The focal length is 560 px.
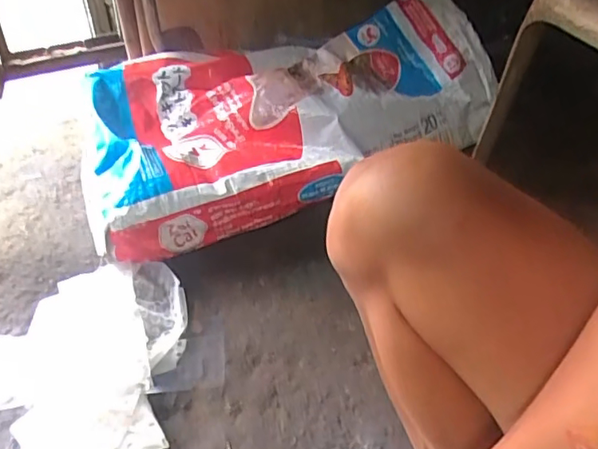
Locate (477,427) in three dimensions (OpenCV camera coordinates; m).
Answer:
(0.135, 0.154, 0.435)

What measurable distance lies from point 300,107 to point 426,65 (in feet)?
0.888

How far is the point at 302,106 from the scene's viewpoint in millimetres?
957

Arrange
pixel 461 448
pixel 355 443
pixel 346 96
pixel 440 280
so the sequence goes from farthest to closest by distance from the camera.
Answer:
pixel 346 96
pixel 355 443
pixel 461 448
pixel 440 280

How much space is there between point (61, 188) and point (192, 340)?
1.607ft

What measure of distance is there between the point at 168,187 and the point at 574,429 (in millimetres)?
715

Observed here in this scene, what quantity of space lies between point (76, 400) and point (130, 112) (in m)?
0.513

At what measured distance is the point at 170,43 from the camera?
1108mm

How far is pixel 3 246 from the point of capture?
0.976 meters

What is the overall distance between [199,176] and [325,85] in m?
0.280

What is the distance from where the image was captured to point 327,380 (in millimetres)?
785

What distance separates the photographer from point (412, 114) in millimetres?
984

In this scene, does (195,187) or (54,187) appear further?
(54,187)

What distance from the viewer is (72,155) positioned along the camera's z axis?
1162 mm

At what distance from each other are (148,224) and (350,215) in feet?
1.877

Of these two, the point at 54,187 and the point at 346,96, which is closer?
the point at 346,96

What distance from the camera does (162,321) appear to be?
0.844 meters

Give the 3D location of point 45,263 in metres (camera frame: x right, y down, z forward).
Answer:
(-0.436, 0.066, 0.946)

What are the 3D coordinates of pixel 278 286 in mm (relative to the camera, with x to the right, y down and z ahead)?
(-34, 100, 912)

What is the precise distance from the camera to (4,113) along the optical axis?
4.090 ft

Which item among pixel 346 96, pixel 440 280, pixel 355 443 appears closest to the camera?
pixel 440 280

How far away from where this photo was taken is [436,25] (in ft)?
3.290

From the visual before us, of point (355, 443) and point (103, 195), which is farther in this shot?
point (103, 195)
